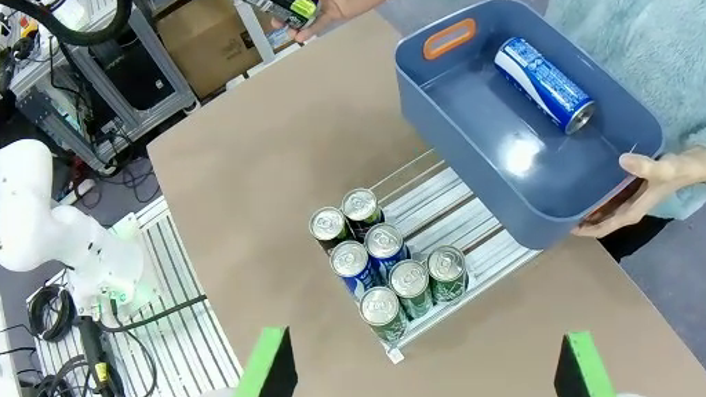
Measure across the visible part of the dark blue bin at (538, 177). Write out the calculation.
Actual span ≈ 28.7 cm
Edge pixels: (441, 20), (605, 201)
Apparent span = √((605 − 441)² + (201 − 20)²) = 244 px
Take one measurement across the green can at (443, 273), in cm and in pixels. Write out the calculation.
Actual span ≈ 5.0 cm
Edge pixels: (429, 276), (467, 270)
Apparent span = √((467 − 429)² + (276 − 270)²) = 38 px
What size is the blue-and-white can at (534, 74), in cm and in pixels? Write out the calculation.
Actual span ≈ 13.7 cm
Edge pixels: (503, 45), (585, 121)
Apparent span = √((585 − 503)² + (121 − 45)²) = 112 px
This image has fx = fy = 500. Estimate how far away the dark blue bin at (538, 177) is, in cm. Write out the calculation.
Distance = focal length × actual span ÷ apparent span = 500 × 28.7 ÷ 244 = 58.8 cm
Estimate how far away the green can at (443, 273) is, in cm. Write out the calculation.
Distance = focal length × actual span ÷ apparent span = 500 × 5.0 ÷ 38 = 65.8 cm
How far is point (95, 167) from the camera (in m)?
1.94
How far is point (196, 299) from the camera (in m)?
0.92
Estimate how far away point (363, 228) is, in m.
0.72
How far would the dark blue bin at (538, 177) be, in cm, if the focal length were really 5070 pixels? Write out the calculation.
Distance = focal length × actual span ÷ apparent span = 5070 × 28.7 ÷ 244 = 596.3 cm
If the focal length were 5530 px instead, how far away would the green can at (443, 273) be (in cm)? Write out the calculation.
Distance = focal length × actual span ÷ apparent span = 5530 × 5.0 ÷ 38 = 727.6 cm
